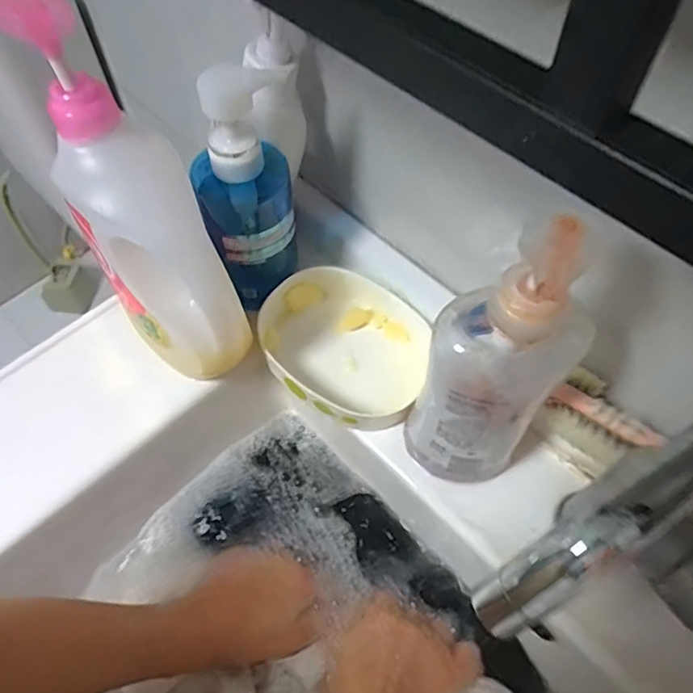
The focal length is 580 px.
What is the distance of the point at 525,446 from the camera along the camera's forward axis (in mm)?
415

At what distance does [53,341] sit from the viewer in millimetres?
470

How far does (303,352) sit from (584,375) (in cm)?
20.8

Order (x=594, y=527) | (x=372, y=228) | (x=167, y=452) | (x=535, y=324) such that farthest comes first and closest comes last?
1. (x=372, y=228)
2. (x=167, y=452)
3. (x=535, y=324)
4. (x=594, y=527)

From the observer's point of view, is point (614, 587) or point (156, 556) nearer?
point (614, 587)

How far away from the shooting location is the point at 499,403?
31.9cm

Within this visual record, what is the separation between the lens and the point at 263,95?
38.1cm

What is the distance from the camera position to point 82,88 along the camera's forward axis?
1.006 feet

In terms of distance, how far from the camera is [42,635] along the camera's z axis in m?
0.302

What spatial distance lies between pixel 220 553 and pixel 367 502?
12.3cm

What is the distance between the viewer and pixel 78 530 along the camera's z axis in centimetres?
41.6

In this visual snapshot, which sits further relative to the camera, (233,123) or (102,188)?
(233,123)

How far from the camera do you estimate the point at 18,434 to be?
1.566 ft

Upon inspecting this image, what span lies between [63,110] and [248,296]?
19.2cm

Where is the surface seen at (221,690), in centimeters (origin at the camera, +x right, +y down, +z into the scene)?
(-8.8, 24.4, 41.0)

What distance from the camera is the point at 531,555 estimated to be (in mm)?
218

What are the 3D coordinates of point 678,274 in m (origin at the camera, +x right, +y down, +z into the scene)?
(0.178, -0.039, 0.311)

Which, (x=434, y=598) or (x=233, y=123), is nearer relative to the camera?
(x=233, y=123)

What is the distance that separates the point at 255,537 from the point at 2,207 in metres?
1.409

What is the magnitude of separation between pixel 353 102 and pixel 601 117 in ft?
0.964

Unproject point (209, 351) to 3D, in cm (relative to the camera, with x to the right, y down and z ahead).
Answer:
(-9.7, 0.4, 41.3)

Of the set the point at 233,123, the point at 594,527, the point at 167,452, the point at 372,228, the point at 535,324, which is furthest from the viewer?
the point at 372,228

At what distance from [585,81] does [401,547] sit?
1.285 ft
